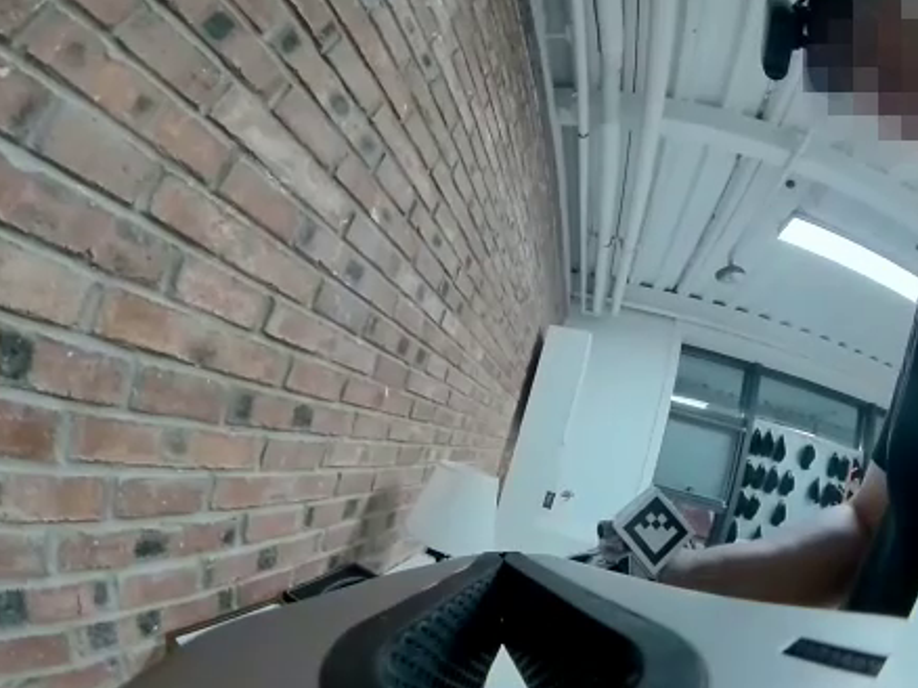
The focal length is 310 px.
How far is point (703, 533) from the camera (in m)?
2.747
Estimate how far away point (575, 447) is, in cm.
269.8
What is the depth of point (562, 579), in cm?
9.0
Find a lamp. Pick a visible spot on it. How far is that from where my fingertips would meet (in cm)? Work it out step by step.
Where the fingertips would meet: at (517, 537), depth ≈ 11.0 cm
Lamp: at (451, 517), depth ≈ 63.6 cm
Ahead = object depth - fingertip depth = 63.6 - 11.0 = 52.6 cm
Right of the fingertips ≈ -10.1 cm
Down from the fingertips ≈ 20.9 cm
Distance = √(ahead² + right² + down²) = √(52.6² + (-10.1)² + 20.9²) = 57.5 cm
